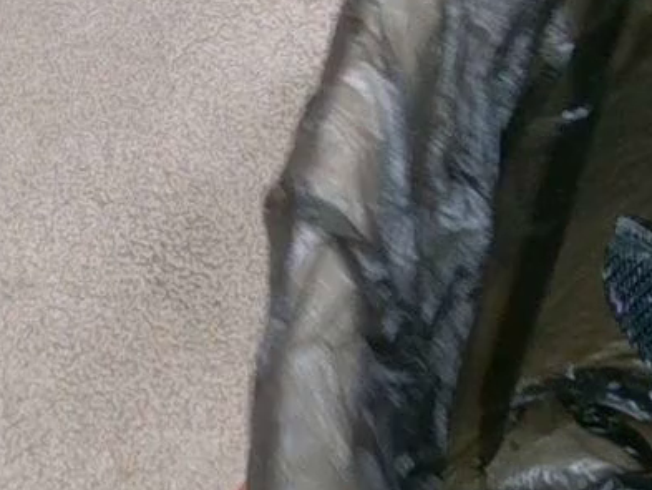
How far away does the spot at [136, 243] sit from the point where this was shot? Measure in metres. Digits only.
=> 0.425
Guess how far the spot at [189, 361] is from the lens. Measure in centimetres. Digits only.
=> 40.1
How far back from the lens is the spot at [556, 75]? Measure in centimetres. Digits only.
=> 18.5
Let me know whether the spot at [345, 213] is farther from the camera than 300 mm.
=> no
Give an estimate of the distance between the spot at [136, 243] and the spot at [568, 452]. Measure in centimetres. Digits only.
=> 22.2
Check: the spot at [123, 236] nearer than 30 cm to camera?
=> no
